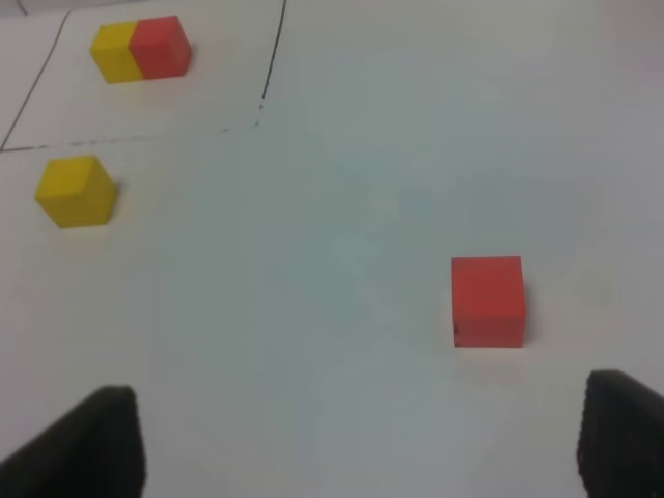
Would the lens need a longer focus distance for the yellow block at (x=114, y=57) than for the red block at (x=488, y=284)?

yes

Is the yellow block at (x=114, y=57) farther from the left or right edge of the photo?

right

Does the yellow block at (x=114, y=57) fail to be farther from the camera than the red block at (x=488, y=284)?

no

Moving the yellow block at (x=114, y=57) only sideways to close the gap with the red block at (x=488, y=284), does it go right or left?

right

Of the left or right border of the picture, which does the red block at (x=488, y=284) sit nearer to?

right

